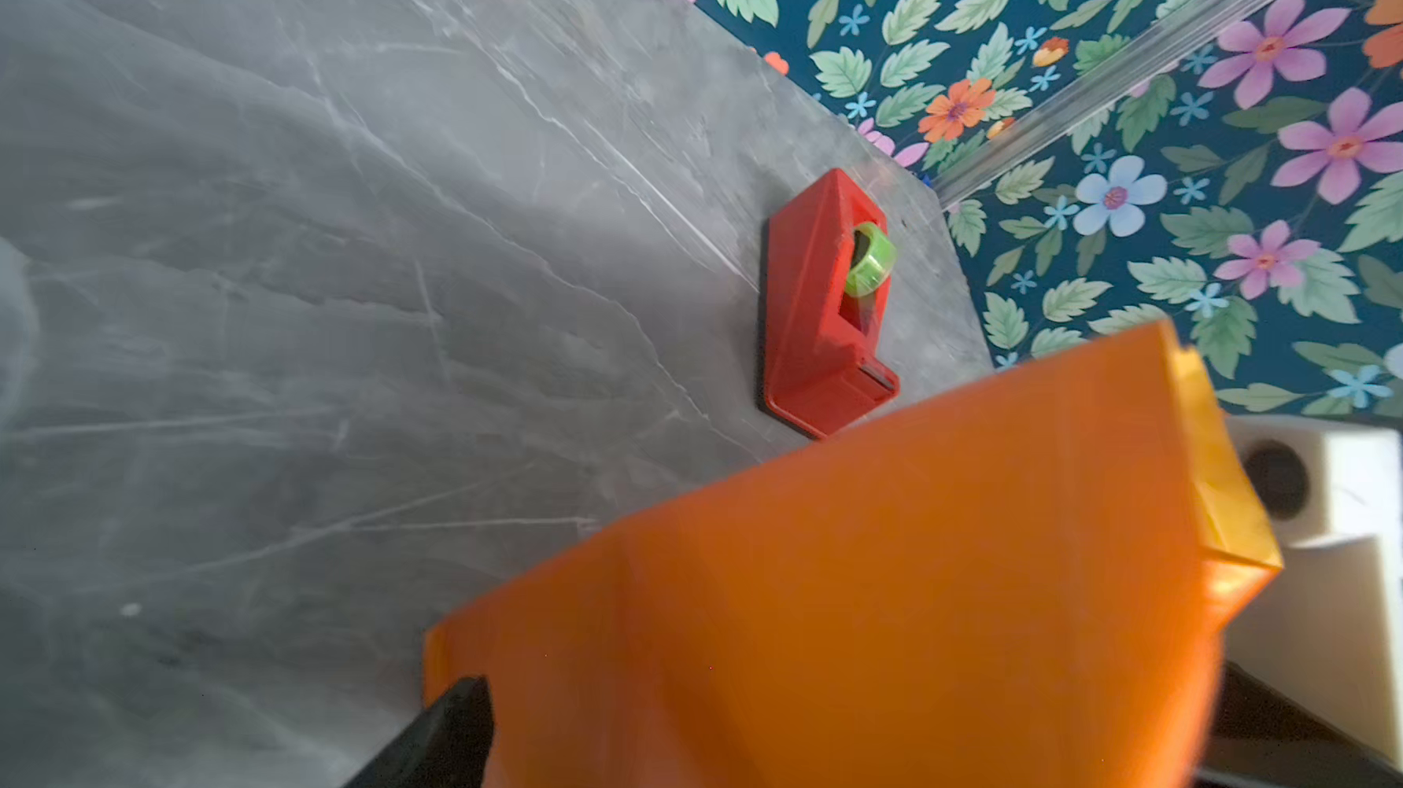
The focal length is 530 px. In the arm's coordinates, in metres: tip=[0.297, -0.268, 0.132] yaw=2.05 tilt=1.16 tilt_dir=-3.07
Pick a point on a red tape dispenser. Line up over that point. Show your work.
Red tape dispenser: at (828, 260)
Spot straight below the gripper: (482, 716)
Error right in the image ≈ 0.131 m
Error up in the image ≈ 0.229 m
Image right, in the arm's axes = (cos(yaw), sin(yaw)) = (cos(2.05), sin(2.05)) = (-0.461, 0.887)
Image up, in the arm's axes = (-sin(yaw), cos(yaw)) = (-0.887, -0.461)
Move = error right * image right + error up * image up = 0.131 * (-0.461, 0.887) + 0.229 * (-0.887, -0.461) = (-0.264, 0.011) m
Goal = tip + move = (0.297, -0.268) + (-0.264, 0.011) = (0.033, -0.257) m
Distance to move = sqrt((-0.264)^2 + 0.011^2) = 0.264 m
Already lined up (within 0.02 m)? 0.264 >= 0.02, so no
